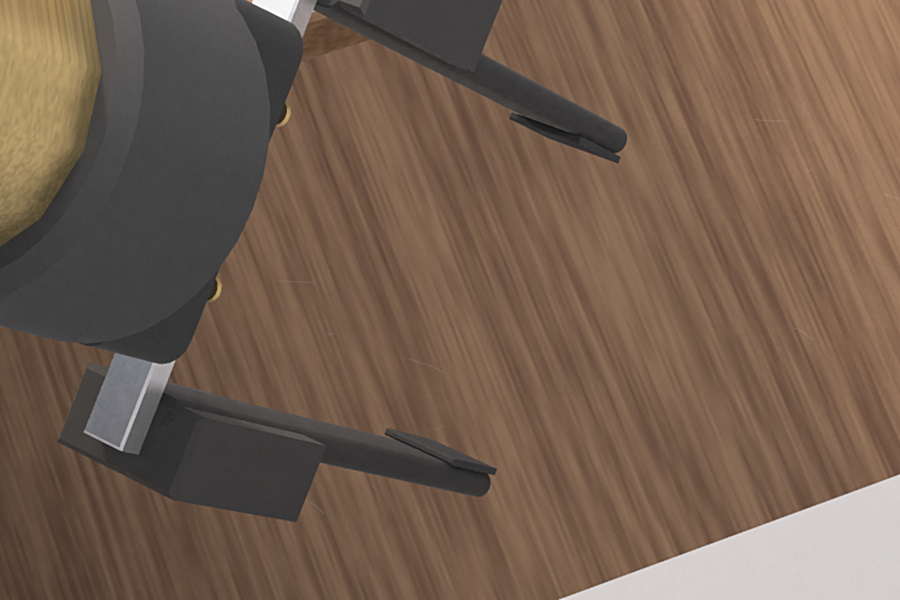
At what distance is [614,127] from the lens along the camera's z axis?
0.550 metres

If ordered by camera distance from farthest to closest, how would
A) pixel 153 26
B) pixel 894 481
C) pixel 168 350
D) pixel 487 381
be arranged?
pixel 487 381, pixel 168 350, pixel 153 26, pixel 894 481

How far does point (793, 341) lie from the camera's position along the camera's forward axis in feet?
4.735

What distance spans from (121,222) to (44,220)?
0.012 m

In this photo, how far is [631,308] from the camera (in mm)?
1442

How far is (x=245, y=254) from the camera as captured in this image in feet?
4.710

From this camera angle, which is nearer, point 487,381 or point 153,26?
point 153,26

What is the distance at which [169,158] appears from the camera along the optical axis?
390 millimetres

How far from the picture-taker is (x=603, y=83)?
4.862 ft

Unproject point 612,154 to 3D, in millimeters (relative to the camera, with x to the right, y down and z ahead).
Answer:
(36, -32, 552)

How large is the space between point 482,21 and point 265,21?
61 millimetres

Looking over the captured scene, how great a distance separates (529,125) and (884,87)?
3.224 feet

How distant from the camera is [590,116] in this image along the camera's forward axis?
53.9 cm

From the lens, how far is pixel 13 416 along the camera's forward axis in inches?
55.07

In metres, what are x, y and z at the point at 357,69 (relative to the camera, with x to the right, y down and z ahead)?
(-0.055, -0.136, 1.474)

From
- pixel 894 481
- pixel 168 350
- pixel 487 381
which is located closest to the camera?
pixel 894 481

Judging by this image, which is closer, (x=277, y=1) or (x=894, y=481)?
(x=894, y=481)

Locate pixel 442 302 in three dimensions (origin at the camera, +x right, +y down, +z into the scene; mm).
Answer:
(-4, 1, 1436)

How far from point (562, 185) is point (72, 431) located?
1008 mm

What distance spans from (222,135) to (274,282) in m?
1.033

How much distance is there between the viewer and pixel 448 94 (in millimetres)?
1473

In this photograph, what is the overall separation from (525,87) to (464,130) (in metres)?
0.955

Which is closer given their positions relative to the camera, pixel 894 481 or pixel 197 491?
pixel 894 481
